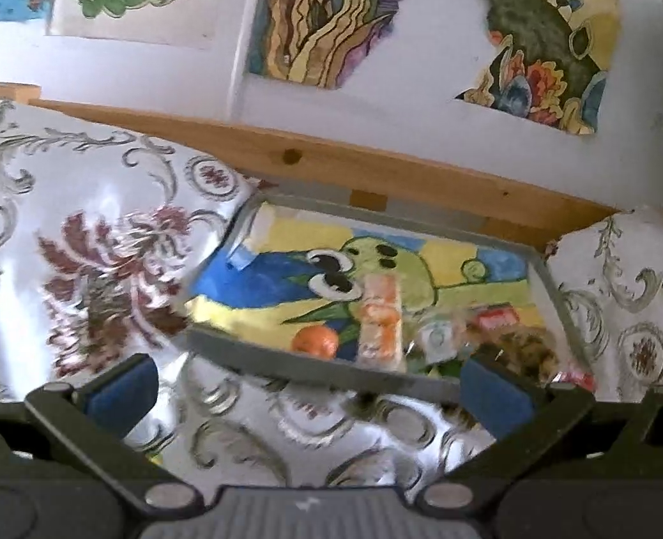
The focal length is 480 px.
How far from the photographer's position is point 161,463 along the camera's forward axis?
0.295m

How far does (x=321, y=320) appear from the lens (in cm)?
43.2

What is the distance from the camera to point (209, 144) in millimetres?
556

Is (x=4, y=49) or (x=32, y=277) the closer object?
(x=32, y=277)

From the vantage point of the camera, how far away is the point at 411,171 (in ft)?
1.910

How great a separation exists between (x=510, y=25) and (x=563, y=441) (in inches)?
25.67

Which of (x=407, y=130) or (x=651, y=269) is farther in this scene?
(x=407, y=130)

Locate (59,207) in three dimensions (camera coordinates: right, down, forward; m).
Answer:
(-0.238, -0.052, 0.364)

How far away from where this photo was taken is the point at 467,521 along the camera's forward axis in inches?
2.21

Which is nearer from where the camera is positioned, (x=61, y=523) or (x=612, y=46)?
(x=61, y=523)

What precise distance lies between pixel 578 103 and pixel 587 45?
9.3 centimetres

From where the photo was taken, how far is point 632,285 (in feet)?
1.529

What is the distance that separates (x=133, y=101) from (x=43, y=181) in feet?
0.902

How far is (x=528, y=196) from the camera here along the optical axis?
595 millimetres

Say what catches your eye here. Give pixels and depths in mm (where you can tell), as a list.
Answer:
- small orange ball (316, 340): 364 mm
- red-labelled packet (497, 321): 444 mm
- long orange-and-white snack packet (378, 321): 394 mm
- wooden rail (370, 177): 585 mm
- clear wrapped sweet (437, 331)
- shallow grey tray (241, 357): 350 mm

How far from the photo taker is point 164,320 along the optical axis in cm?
37.2

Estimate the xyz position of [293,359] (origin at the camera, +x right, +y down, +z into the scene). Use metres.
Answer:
(-0.028, 0.067, 0.346)

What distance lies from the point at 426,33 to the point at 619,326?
44.2cm
